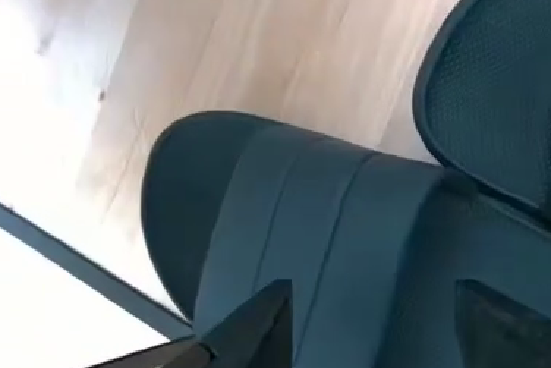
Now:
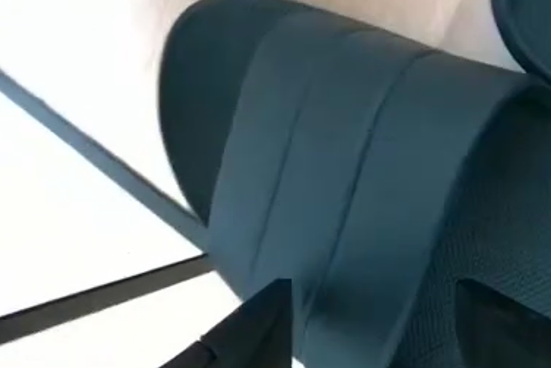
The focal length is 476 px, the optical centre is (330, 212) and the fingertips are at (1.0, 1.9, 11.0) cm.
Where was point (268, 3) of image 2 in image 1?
[245, 119]
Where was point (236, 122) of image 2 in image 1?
[221, 218]
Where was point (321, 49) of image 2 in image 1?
[291, 154]
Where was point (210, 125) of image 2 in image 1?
[190, 221]
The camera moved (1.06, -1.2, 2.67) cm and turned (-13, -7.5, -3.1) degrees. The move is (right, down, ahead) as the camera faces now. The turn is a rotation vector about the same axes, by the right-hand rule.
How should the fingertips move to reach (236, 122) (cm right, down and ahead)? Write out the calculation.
Match in image 1: (221, 218)
Lens distortion: small
Without the rotation = (221, 218) rotated by (13, 7.5, 3.1) degrees = (286, 105)
Disparity in x = 286 − 236 = 50 px
Pixels from centre = 286 − 330 = -44 px
Depth = (focal length × move right − pixels from centre × move ahead) / disparity = (476 × 1.06 − (-44) × 2.67) / 50 = (504.56 − (-117.48)) / 50 = 622.04 / 50 = 12.4 cm
Right of the camera = (x − centre x) × depth / focal length = (236 − 330) × 12.4 / 476 = -2.4 cm
Down from the camera = (y − centre y) × depth / focal length = (122 − 212) × 12.4 / 476 = -2.3 cm
From the fingertips = (right, down, depth) − fingertips = (-2.4, -2.3, 12.4) − (1.0, 1.9, 11.0) = (-3.4, -4.2, 1.4) cm
Would closing now pinch that exact spot? no
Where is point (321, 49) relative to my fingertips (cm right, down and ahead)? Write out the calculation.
Match in image 1: (291, 154)
Lens distortion: small
Without the rotation = (291, 154) rotated by (13, 7.5, 3.1) degrees = (360, 39)
Disparity in x = 360 − 321 = 39 px
Pixels from centre = 360 − 330 = 30 px
Depth = (focal length × move right − pixels from centre × move ahead) / disparity = (476 × 1.06 − 30 × 2.67) / 39 = (504.56 − 80.1) / 39 = 424.46 / 39 = 10.9 cm
Right of the camera = (x − centre x) × depth / focal length = (321 − 330) × 10.9 / 476 = -0.2 cm
Down from the camera = (y − centre y) × depth / focal length = (49 − 212) × 10.9 / 476 = -3.7 cm
From the fingertips = (right, down, depth) − fingertips = (-0.2, -3.7, 10.9) − (1.0, 1.9, 11.0) = (-1.2, -5.6, -0.1) cm
Would closing now pinch that exact spot? no
